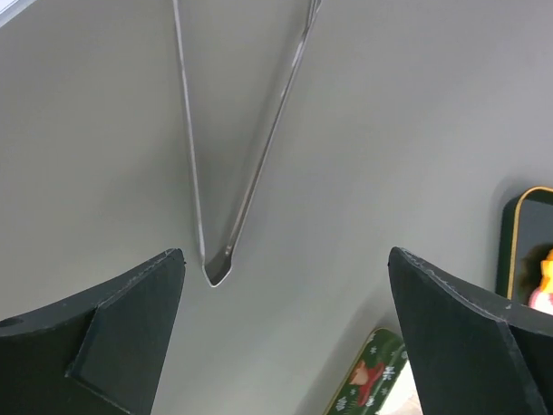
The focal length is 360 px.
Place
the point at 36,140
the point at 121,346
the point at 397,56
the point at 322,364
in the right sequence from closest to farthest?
1. the point at 121,346
2. the point at 36,140
3. the point at 322,364
4. the point at 397,56

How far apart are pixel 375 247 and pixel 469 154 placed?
0.450 ft

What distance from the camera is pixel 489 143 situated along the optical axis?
348 millimetres

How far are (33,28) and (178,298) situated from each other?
237 millimetres

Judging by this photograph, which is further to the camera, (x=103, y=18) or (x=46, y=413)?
(x=103, y=18)

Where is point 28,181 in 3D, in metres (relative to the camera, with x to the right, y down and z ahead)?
(-0.172, -0.018, 0.246)

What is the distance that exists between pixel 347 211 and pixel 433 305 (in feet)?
0.666

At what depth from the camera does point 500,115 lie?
35.3 centimetres

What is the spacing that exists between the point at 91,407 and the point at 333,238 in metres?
0.237

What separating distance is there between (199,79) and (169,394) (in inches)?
9.50

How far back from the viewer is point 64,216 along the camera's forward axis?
25.0 cm

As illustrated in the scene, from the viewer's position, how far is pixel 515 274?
34.2 centimetres

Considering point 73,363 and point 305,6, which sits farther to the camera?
point 305,6

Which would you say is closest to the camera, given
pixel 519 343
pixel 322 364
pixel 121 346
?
pixel 519 343

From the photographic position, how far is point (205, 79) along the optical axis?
28.1 centimetres

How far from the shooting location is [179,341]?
0.868 feet

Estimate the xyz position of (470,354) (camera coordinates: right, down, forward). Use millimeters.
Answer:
(46, 35, 82)

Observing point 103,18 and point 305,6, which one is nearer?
point 103,18

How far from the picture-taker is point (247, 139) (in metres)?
0.286

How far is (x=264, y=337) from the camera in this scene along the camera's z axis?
0.280 metres

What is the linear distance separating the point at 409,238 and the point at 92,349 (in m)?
0.287

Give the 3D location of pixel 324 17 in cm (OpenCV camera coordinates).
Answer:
(4.2, -16.7, 31.0)

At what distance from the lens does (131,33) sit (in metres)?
0.269
